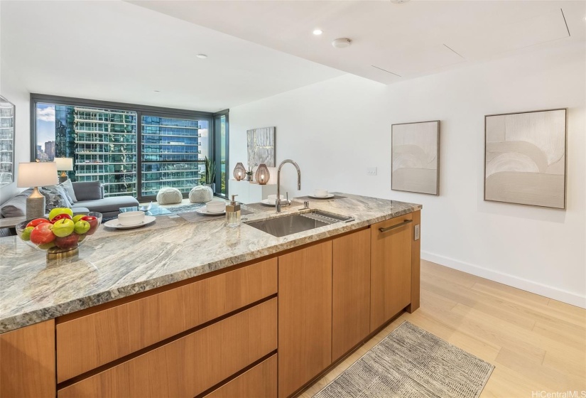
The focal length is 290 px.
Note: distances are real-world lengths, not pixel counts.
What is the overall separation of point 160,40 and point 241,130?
3.82 metres

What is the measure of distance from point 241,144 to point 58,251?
19.6 feet

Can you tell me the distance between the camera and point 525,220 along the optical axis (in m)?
2.84

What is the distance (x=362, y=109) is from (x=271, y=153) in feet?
7.48

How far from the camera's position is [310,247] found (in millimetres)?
1524

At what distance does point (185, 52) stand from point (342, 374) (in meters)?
3.66

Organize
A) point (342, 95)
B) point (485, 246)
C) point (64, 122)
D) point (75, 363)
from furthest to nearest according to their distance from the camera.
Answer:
1. point (64, 122)
2. point (342, 95)
3. point (485, 246)
4. point (75, 363)

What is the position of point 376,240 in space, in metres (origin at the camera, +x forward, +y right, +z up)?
(1.94, 0.56, -0.28)

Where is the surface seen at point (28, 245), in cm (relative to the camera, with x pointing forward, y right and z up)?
(120, -111, -20)

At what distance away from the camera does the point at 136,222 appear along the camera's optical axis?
1595 mm

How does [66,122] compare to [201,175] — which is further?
[201,175]

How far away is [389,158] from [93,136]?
22.0ft

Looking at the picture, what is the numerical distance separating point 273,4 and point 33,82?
5.40 metres

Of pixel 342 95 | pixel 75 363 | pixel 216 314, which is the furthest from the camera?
pixel 342 95

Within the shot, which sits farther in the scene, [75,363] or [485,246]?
[485,246]

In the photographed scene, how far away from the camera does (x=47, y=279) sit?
0.96 meters

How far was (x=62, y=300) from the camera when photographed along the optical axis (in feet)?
2.71

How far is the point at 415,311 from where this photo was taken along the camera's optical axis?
97.2 inches

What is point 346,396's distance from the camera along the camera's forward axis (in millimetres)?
1587

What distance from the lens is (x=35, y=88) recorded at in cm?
539

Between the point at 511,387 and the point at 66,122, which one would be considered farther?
the point at 66,122

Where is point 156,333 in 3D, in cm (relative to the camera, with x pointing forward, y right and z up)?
(101, -48, -48)

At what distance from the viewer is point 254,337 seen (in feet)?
4.28
